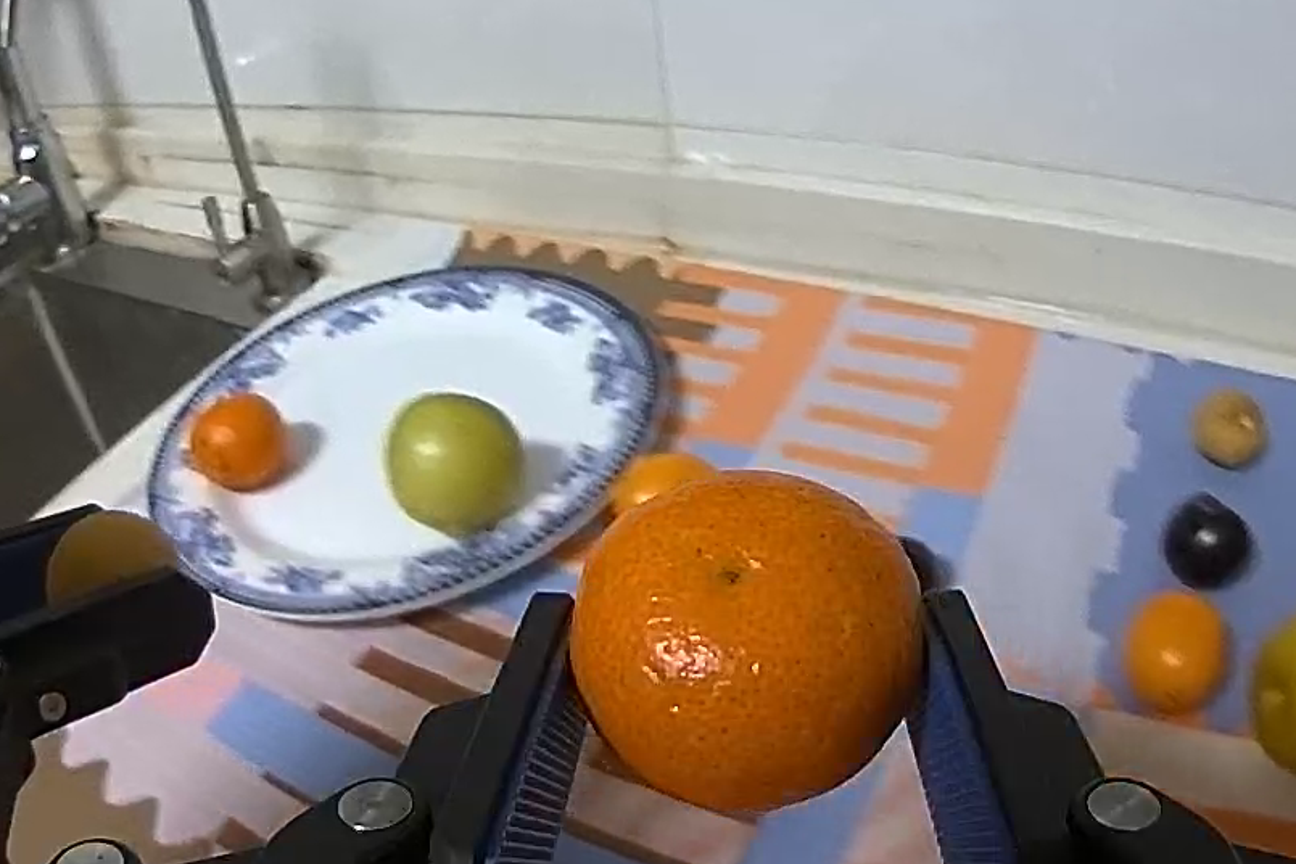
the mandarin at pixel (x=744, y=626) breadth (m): 0.039
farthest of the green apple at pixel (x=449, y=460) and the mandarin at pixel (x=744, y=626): green apple
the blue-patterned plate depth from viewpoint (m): 0.331
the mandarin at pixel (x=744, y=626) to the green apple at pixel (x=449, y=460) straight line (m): 0.235
